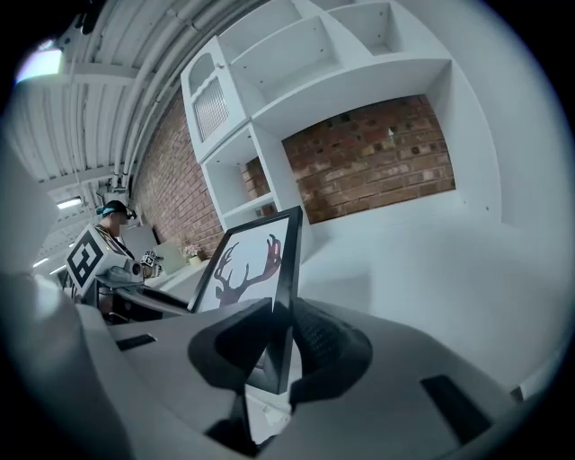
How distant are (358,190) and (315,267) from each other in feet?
1.384

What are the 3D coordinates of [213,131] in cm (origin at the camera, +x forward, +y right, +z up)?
(40.3, -26.3, 37.3)

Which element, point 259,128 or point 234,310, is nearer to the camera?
point 234,310

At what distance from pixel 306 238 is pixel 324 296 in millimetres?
295

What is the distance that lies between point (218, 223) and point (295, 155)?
29.40 inches

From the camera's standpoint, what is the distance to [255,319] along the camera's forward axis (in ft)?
0.272

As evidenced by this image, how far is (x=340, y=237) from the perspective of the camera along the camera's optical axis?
1.794ft

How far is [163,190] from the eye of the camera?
1243 millimetres

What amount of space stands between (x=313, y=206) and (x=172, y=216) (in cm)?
158.9

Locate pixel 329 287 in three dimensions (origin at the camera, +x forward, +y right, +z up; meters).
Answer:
(0.286, 0.102, -0.126)

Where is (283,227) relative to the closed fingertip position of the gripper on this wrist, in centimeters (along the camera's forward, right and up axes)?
(5.8, 0.6, 5.8)

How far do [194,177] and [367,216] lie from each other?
1246mm

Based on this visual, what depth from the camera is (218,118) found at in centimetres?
38.0

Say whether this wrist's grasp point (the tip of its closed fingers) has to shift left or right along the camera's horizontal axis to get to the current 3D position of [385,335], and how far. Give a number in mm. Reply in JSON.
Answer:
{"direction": "right", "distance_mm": 54}

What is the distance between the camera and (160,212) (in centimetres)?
143.2

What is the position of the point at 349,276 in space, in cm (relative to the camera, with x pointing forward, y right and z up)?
(29.2, 15.4, -10.5)

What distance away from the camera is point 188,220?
117.5cm

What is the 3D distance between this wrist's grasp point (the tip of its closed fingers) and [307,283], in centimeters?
24.9

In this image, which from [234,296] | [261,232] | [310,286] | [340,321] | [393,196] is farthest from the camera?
[393,196]

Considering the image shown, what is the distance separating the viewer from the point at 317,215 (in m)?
0.679

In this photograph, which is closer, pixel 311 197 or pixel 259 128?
pixel 259 128

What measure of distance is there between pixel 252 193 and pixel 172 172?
106.4 centimetres

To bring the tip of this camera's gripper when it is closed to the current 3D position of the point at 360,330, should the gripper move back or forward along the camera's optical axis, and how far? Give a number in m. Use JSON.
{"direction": "back", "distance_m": 0.054}

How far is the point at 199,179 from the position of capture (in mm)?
945

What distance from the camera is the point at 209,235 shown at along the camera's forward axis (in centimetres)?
109.2

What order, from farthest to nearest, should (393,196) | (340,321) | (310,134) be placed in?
(310,134) > (393,196) > (340,321)

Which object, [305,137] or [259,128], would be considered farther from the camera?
[305,137]
